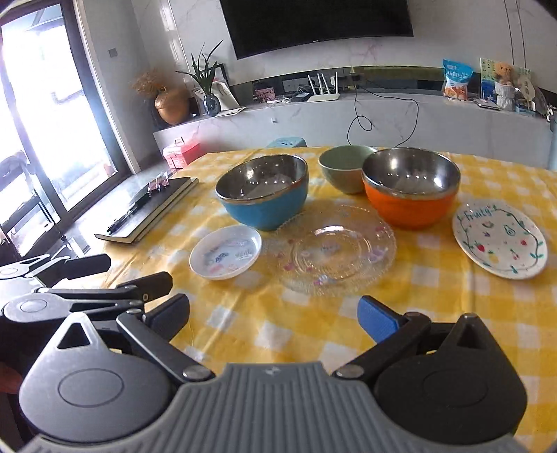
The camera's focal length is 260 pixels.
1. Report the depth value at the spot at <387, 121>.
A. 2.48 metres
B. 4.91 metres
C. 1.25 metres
C. 1.25 metres
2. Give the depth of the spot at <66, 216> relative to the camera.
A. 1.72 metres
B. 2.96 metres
A. 1.72 metres
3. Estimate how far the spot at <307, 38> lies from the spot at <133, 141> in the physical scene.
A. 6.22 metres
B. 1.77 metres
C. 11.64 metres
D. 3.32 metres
B. 1.77 metres
